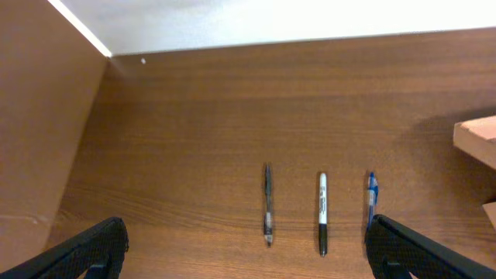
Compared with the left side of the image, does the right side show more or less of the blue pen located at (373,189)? More
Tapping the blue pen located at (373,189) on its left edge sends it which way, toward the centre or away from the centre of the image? Away from the centre
